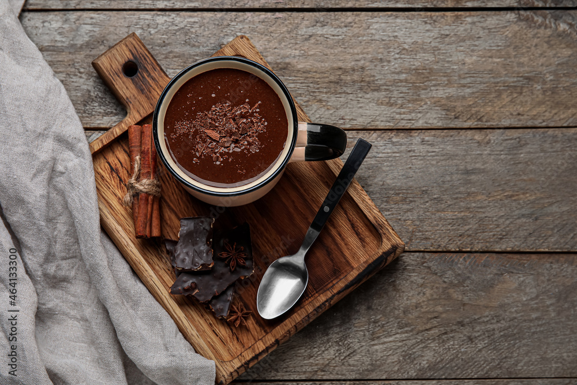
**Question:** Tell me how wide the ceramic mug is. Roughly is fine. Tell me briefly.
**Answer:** About 0.09 m, judging by the image.

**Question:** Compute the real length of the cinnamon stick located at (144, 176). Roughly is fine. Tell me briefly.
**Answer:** 0.08 m or so.

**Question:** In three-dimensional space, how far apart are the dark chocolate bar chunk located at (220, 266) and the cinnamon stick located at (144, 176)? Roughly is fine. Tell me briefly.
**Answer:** About 0.09 m, straight-line.

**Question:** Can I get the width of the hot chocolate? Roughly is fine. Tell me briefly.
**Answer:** Close to 0.08 m.

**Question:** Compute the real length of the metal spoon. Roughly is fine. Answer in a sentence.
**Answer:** I'd say 0.15 m.

